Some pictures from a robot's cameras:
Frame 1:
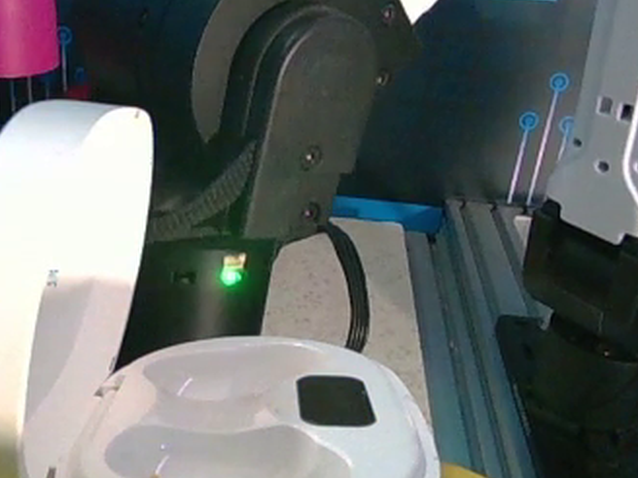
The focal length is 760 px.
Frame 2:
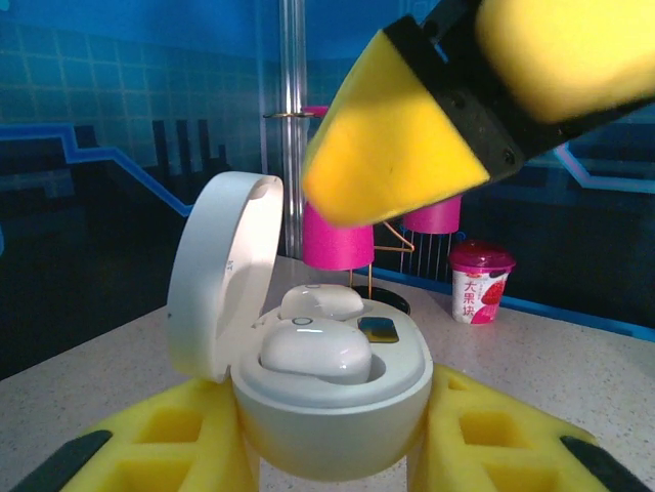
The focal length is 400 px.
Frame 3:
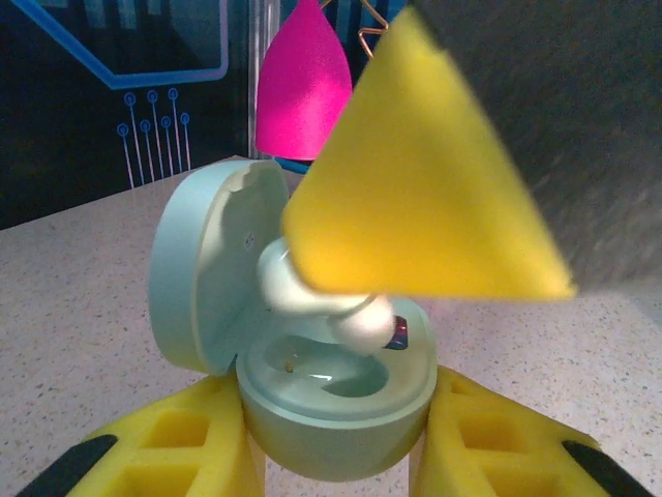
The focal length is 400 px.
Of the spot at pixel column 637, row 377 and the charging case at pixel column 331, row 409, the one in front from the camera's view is the charging case at pixel column 331, row 409.
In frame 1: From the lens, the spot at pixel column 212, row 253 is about 19.9 cm away.
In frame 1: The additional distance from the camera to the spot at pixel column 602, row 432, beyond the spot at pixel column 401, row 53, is 24.9 cm.
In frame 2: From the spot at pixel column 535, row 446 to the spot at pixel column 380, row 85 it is 9.6 cm.
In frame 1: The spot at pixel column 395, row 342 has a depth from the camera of 53.8 cm.
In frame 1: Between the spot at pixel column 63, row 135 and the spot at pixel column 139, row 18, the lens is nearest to the spot at pixel column 63, row 135.
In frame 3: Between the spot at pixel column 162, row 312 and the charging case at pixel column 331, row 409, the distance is 3.0 cm.
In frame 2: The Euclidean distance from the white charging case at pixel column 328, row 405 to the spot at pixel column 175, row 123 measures 64.9 cm.
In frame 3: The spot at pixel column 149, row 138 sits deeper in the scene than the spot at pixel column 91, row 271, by 19.2 cm.
